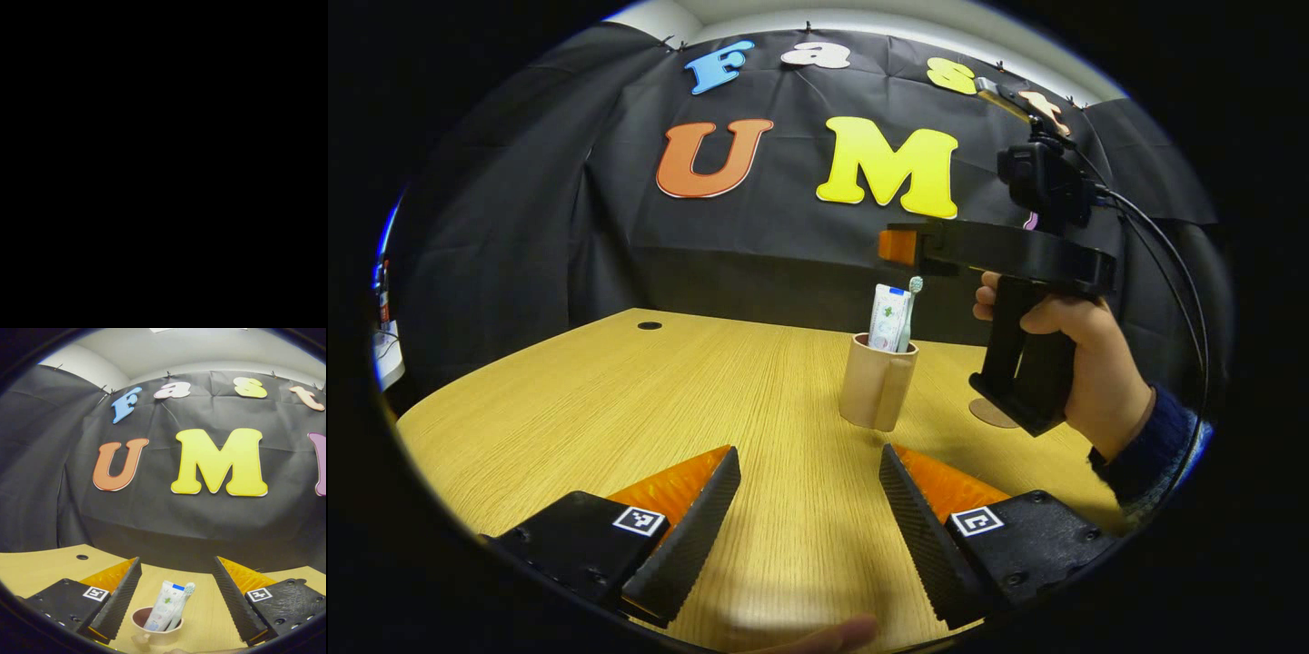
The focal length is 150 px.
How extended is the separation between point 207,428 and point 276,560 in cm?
69.7

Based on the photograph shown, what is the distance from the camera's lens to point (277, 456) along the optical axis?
417 mm

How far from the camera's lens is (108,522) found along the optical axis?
2.087 feet

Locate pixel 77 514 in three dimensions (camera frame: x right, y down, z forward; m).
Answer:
(-0.521, 0.155, 0.753)

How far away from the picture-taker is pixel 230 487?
485 millimetres

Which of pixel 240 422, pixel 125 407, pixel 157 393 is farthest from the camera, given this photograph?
pixel 125 407

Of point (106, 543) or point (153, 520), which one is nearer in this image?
point (153, 520)

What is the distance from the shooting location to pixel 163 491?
0.58m

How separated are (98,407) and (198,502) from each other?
4.075 ft

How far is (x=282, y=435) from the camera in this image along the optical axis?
41.9 centimetres

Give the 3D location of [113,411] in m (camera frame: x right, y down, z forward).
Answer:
(-0.396, -0.687, 0.911)

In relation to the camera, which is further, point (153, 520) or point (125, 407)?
point (125, 407)

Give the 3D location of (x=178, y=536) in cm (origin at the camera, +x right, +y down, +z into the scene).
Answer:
(5.3, 18.8, 50.8)

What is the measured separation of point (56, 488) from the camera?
2.587 feet

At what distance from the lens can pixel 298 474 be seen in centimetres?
36.1

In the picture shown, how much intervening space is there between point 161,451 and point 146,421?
0.952ft

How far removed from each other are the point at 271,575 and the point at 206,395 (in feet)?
3.51

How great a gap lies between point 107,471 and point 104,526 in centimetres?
32.6

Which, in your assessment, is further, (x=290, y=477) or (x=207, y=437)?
(x=207, y=437)

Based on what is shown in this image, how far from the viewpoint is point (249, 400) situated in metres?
0.53

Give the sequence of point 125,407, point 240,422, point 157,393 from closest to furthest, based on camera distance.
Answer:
point 240,422 < point 157,393 < point 125,407

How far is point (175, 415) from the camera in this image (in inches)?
26.37

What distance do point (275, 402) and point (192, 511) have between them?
81.0cm
